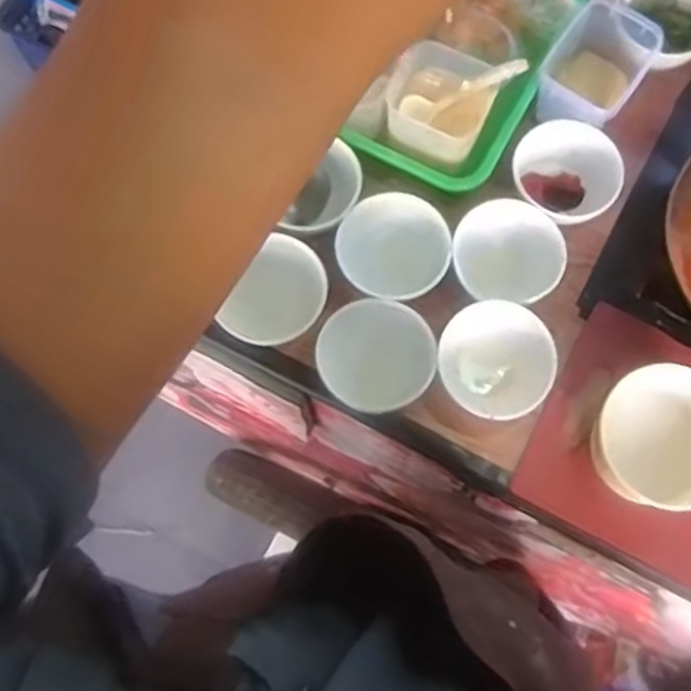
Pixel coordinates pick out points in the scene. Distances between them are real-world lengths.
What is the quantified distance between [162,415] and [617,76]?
0.819 meters

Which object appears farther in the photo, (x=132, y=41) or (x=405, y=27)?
(x=405, y=27)

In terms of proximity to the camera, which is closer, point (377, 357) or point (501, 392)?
point (501, 392)

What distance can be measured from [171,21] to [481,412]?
1.515ft

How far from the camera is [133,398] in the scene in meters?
0.271

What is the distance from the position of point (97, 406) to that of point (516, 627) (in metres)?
0.256

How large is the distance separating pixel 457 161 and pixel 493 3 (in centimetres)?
18.1

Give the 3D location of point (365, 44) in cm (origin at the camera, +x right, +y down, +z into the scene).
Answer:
(0.7, -10.0, 27.5)

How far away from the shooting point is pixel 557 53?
0.728 meters

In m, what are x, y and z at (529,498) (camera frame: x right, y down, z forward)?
(0.152, 0.126, 0.681)

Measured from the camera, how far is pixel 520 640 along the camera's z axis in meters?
0.394

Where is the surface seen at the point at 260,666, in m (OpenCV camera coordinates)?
(-0.029, 0.111, 0.295)

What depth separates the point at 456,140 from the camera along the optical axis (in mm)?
709

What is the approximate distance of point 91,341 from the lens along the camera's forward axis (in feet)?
0.772

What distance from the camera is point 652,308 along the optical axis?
0.708 m

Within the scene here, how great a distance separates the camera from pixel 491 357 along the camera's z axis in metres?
0.670

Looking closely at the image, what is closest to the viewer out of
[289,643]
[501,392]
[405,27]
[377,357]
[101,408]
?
[101,408]

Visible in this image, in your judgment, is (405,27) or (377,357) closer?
(405,27)

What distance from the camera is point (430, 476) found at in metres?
0.832

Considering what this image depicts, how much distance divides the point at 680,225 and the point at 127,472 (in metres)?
0.893

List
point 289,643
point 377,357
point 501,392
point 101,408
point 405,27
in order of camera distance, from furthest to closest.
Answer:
point 377,357 → point 501,392 → point 289,643 → point 405,27 → point 101,408

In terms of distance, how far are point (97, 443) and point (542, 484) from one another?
0.486m

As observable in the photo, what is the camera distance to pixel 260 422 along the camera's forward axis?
1.144m
